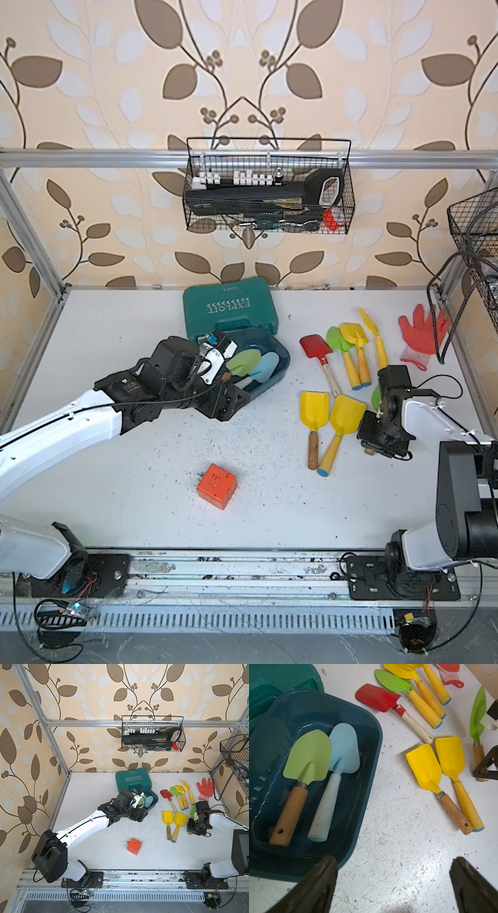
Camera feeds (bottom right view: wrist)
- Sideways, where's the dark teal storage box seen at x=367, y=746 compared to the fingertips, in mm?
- Left 54mm.
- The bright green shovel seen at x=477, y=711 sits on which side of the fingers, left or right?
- Right.
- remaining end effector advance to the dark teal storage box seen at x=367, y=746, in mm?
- 225mm.
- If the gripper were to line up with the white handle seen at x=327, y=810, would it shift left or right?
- Left.
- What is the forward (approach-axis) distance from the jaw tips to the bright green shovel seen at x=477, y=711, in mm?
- 296mm.
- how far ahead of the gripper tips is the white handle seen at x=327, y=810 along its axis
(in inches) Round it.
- 5in.
